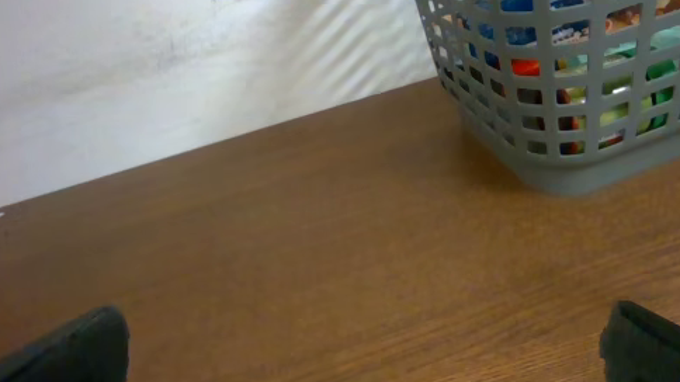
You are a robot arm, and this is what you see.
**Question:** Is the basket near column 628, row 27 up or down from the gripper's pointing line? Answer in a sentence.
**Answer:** For pointing at the basket near column 628, row 27, the required vertical shift in gripper coordinates is up.

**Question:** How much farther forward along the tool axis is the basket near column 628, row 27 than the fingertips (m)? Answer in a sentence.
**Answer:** In the pointing direction, the distance still to close between the jaws and the basket near column 628, row 27 is 0.216 m.

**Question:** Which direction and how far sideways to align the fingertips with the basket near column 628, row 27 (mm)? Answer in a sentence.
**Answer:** Measured left/right from the fingertips, the basket near column 628, row 27 sits 151 mm to the right.

